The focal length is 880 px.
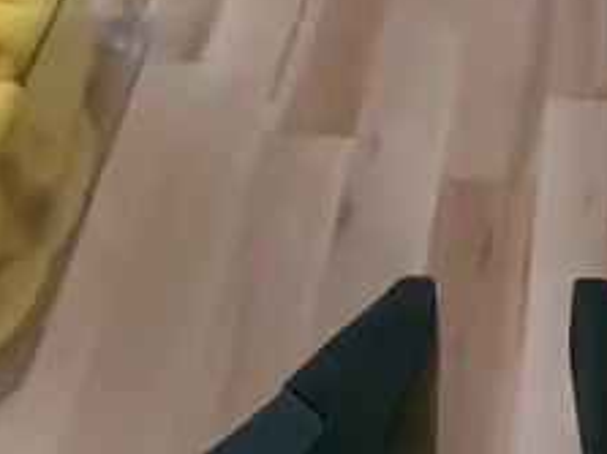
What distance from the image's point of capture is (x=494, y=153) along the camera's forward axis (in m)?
0.398

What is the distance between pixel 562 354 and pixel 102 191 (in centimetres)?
22.9

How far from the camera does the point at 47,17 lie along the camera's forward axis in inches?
14.95

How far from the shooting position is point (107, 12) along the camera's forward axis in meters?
0.508

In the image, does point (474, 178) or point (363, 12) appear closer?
point (474, 178)

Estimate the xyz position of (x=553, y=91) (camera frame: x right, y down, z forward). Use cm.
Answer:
(12.1, -6.5, 41.0)

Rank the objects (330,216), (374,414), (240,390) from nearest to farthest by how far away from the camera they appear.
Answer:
(374,414)
(240,390)
(330,216)

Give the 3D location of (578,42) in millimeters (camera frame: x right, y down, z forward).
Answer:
(137, -93, 422)

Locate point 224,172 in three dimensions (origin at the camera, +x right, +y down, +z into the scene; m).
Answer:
(-0.036, -0.026, 0.427)

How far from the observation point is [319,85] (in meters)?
0.443

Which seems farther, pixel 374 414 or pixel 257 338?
pixel 257 338

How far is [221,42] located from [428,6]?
112mm

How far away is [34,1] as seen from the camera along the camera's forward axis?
1.233 feet

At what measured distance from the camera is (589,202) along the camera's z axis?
14.69 inches

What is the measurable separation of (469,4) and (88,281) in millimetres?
233

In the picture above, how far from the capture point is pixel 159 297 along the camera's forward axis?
1.302ft

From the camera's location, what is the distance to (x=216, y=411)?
1.187 feet

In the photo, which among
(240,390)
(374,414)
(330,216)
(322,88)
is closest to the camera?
(374,414)

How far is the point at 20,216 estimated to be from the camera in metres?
0.385

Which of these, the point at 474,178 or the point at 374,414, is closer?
the point at 374,414

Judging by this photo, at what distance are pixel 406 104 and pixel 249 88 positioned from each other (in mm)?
83

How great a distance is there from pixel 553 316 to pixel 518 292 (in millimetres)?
18

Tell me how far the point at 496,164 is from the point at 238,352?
14.0 centimetres
